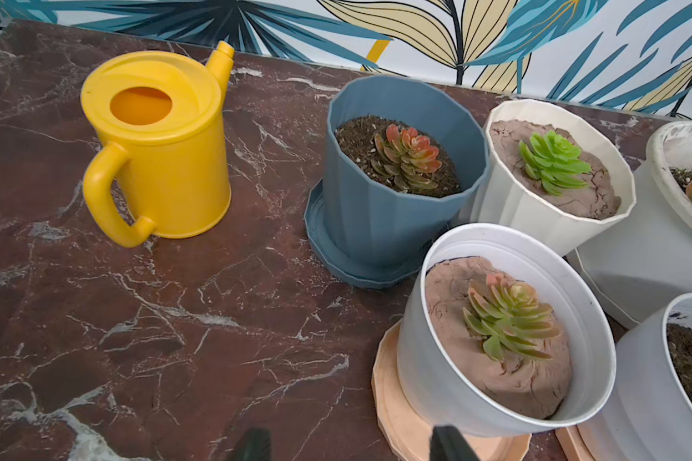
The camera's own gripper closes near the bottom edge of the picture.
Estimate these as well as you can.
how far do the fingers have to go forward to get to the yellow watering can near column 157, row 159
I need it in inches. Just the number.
8.0
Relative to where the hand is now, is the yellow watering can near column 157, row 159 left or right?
left
